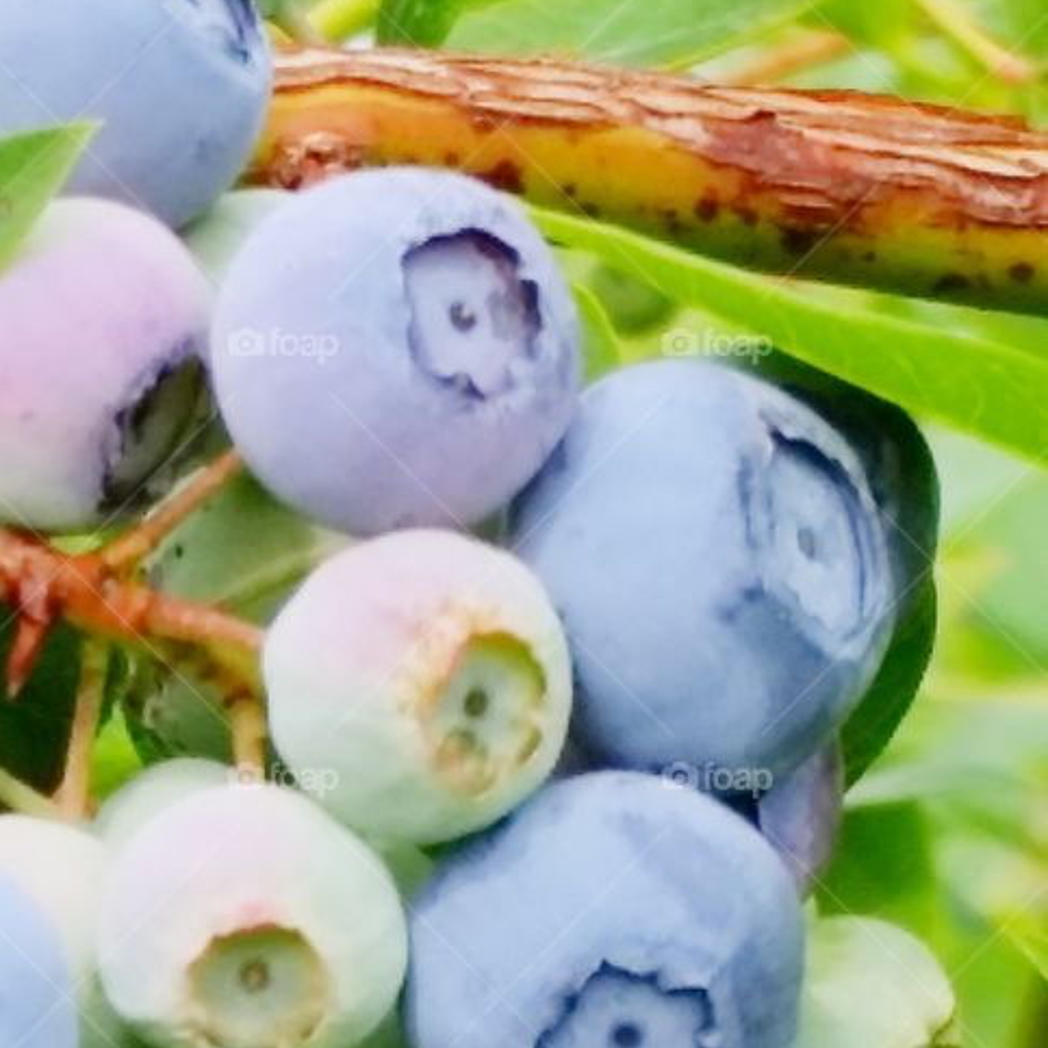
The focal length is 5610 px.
please estimate depth for the cluster of unripe berries @ (211, 921)
Answer in a sentence.
It's about 201mm away.

Give your best guess for how wide the blueberry @ (708, 571) is. Tell me briefly.
16mm

Guess how far the blueberry @ (708, 571) is from the lens. Answer in a sentence.
The depth is 208mm.

